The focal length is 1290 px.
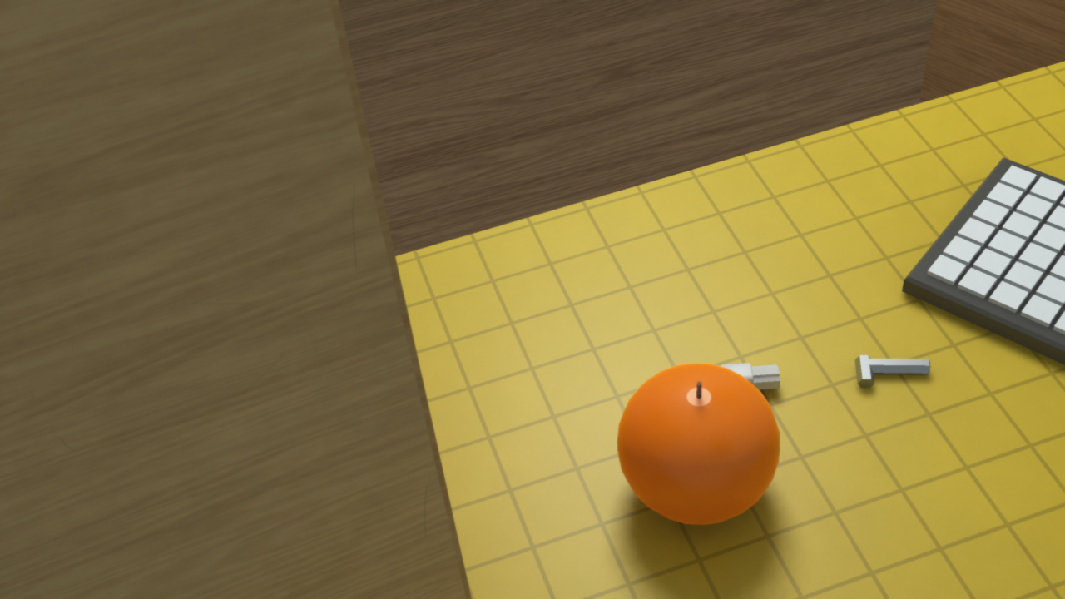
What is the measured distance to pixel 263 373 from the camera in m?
0.447

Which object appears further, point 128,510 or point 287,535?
point 287,535

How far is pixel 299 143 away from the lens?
1.275 feet

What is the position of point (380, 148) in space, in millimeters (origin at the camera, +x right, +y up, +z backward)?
(-264, 263, -2251)

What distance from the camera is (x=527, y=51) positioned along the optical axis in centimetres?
241.0

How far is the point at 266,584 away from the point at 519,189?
1.651 metres

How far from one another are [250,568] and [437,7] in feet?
6.979

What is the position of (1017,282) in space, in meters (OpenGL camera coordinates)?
(0.278, 0.010, -0.741)

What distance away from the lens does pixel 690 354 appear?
0.746m

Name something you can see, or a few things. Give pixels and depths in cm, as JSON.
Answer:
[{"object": "hex key", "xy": [888, 368], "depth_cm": 72.0}]

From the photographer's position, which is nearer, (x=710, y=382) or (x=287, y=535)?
(x=287, y=535)

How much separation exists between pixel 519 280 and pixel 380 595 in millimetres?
277

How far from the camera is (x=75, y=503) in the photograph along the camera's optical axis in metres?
0.453

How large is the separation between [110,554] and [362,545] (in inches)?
4.10

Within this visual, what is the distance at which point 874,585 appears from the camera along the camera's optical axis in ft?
2.088

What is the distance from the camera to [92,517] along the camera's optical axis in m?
0.461

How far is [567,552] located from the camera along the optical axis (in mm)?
663

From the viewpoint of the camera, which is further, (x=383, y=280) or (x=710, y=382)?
(x=710, y=382)
